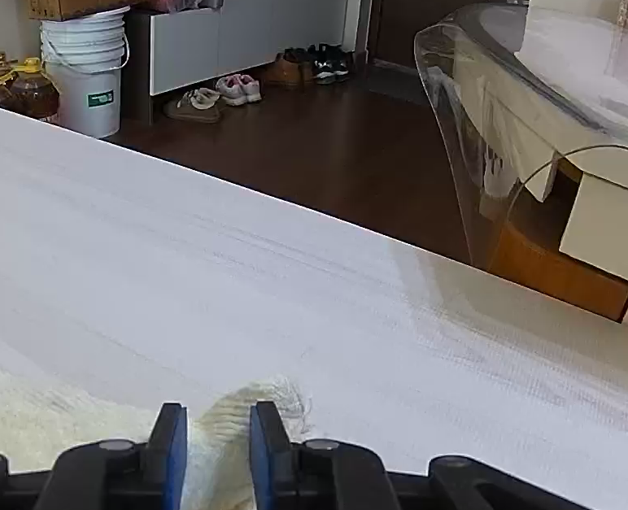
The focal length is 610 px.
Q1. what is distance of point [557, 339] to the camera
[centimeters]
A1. about 26.5 centimeters

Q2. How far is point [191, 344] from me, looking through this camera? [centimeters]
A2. about 22.9 centimeters

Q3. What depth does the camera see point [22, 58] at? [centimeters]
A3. about 189.5 centimeters

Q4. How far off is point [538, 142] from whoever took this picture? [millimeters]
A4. about 281 millimeters

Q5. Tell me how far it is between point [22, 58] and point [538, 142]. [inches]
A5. about 81.7 inches

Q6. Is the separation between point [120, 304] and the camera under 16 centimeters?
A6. no

